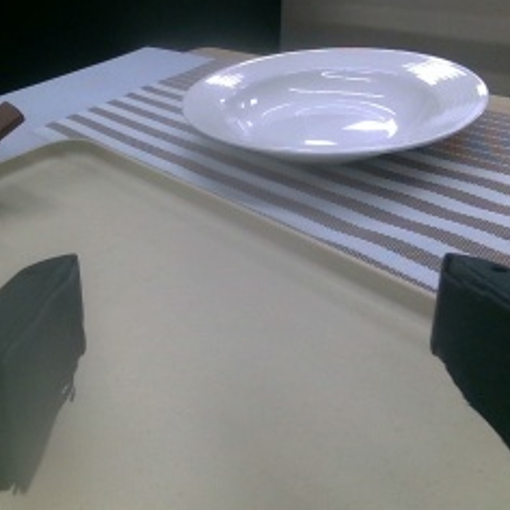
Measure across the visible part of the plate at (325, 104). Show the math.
True size: about 19.8 cm
Edges: (184, 114), (486, 97)
Size in the image = sqrt((486 - 184)^2 + (114 - 97)^2) = 302 px
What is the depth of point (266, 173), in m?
0.318
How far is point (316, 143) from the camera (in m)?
0.332
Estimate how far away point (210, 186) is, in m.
0.311
